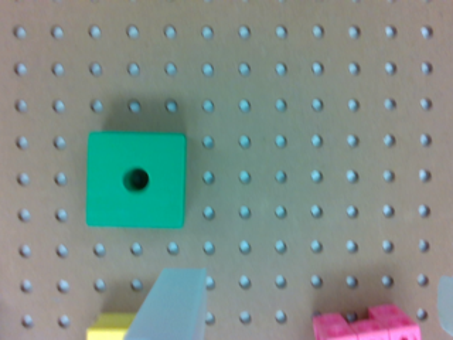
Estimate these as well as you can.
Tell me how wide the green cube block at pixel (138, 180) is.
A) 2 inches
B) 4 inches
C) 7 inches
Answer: A
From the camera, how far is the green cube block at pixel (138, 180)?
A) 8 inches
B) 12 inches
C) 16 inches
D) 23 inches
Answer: B
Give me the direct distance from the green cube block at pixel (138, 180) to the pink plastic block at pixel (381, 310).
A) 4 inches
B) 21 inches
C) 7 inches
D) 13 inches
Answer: C
